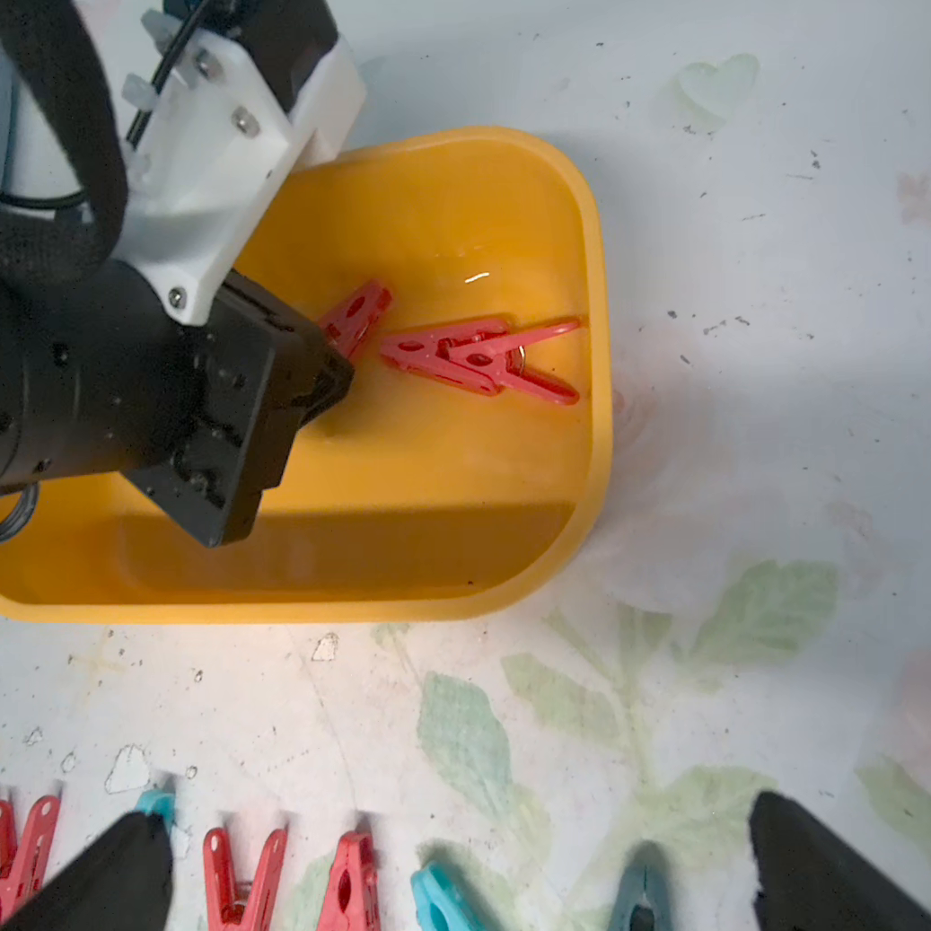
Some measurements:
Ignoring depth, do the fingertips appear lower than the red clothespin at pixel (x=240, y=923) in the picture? No.
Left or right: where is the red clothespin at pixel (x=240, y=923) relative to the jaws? The red clothespin at pixel (x=240, y=923)? left.
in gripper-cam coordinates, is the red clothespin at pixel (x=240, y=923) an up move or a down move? Looks like down.
